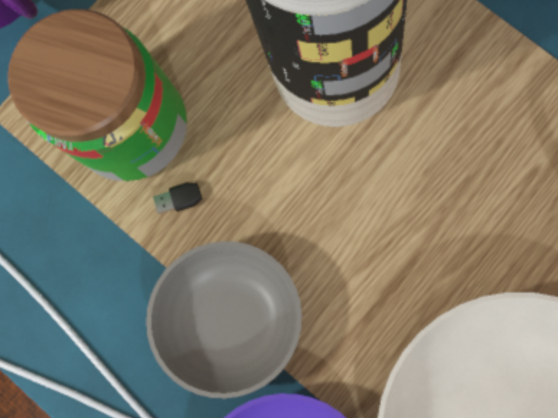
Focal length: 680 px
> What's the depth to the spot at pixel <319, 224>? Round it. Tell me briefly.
Approximately 46 centimeters.
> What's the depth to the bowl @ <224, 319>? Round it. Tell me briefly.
Approximately 45 centimeters.
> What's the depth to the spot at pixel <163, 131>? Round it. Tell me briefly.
Approximately 44 centimeters.
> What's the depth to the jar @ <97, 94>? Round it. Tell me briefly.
Approximately 39 centimeters.
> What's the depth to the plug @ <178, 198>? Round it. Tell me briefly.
Approximately 46 centimeters.
